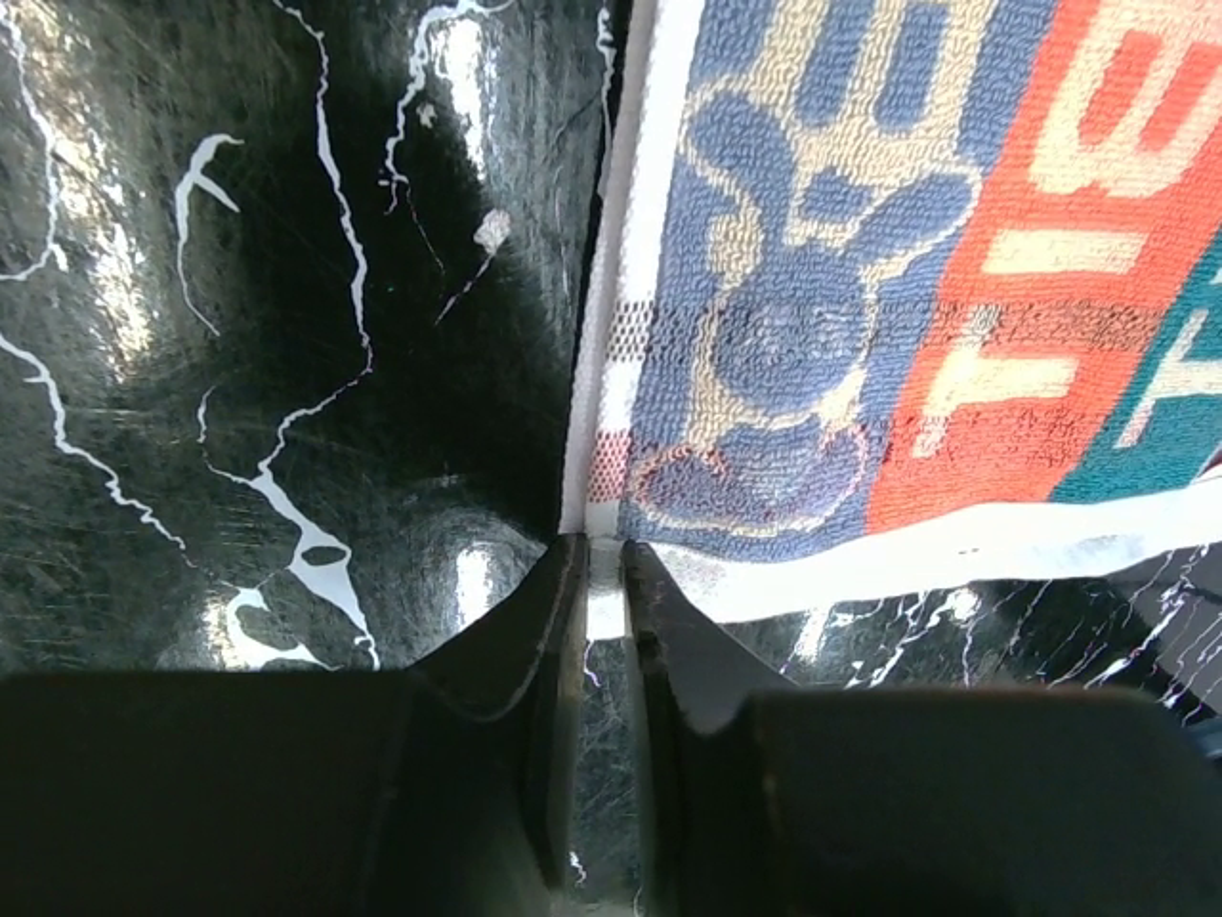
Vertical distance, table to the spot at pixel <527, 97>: 0 mm
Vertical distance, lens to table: 112 mm
